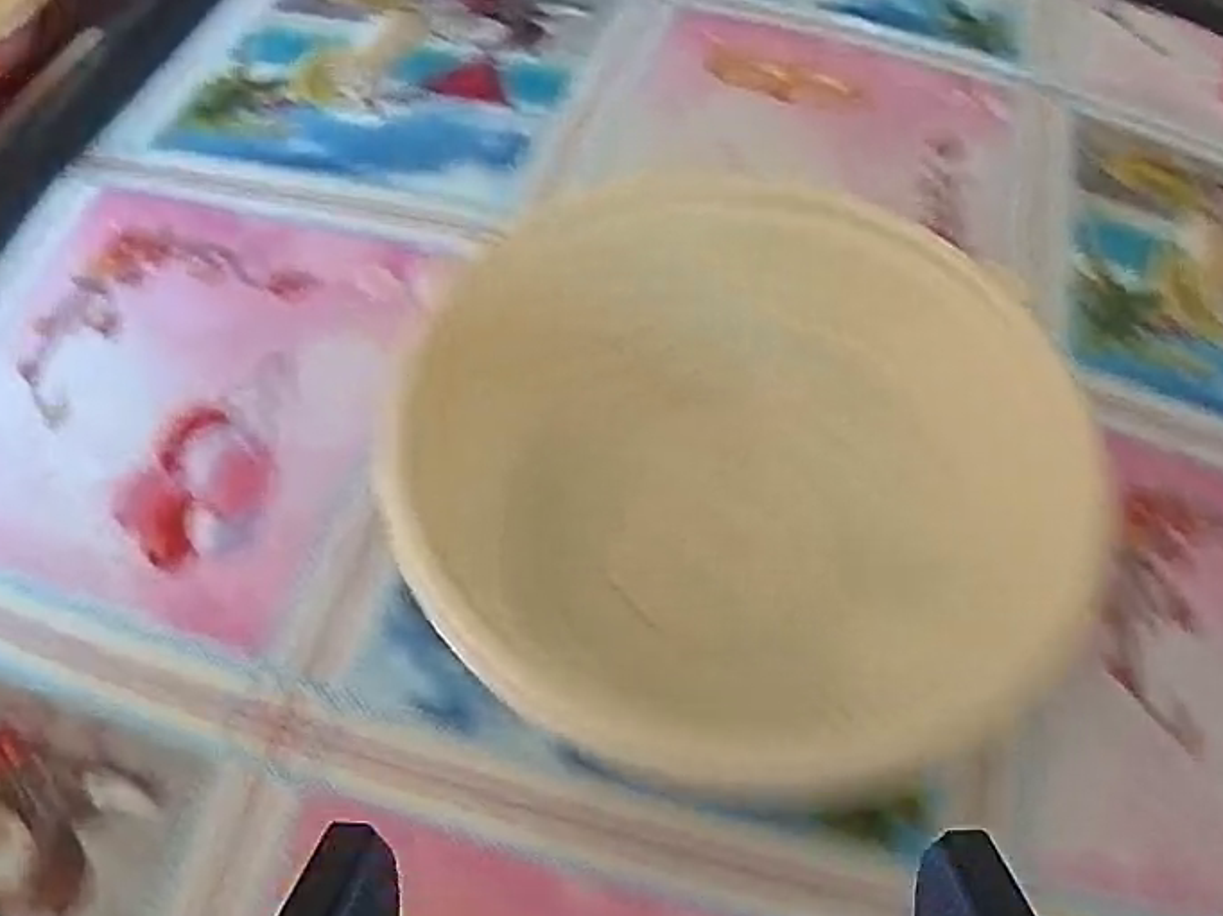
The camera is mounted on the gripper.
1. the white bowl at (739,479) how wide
about 13.8 centimetres
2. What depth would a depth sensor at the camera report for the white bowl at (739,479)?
about 25.5 centimetres
